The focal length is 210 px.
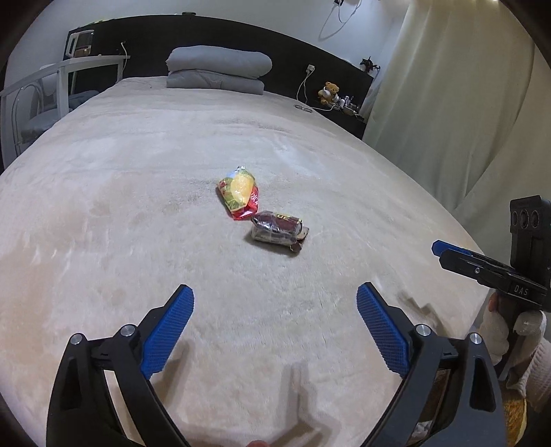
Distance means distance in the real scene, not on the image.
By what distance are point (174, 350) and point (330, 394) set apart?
0.139 meters

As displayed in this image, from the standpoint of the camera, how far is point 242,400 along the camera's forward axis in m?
0.123

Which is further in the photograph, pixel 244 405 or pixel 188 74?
pixel 188 74

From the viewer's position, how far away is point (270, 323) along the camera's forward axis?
0.178 metres

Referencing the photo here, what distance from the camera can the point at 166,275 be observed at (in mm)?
175

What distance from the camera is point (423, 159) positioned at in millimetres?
1237

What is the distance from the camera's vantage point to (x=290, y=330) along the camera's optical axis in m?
0.179

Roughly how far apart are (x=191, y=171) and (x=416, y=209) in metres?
0.586

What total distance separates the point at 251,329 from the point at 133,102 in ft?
2.727

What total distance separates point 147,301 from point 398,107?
206.9 cm

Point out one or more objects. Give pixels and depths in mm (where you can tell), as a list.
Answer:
- dark brown wrapper [278, 230]: 220 mm
- curtain [464, 120]
- teddy bear [330, 90]: 1681 mm
- cream bed [137, 206]: 211 mm

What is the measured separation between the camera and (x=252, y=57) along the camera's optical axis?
1038mm

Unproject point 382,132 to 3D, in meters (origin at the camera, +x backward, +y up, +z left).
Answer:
(-1.633, 0.895, -0.978)

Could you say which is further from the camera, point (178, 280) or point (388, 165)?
point (388, 165)

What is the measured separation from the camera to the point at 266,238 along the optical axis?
22.9 centimetres

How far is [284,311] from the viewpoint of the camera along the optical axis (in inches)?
7.46

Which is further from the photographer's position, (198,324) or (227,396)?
(198,324)

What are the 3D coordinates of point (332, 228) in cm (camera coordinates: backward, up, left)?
(-28.9, 0.1, -7.9)
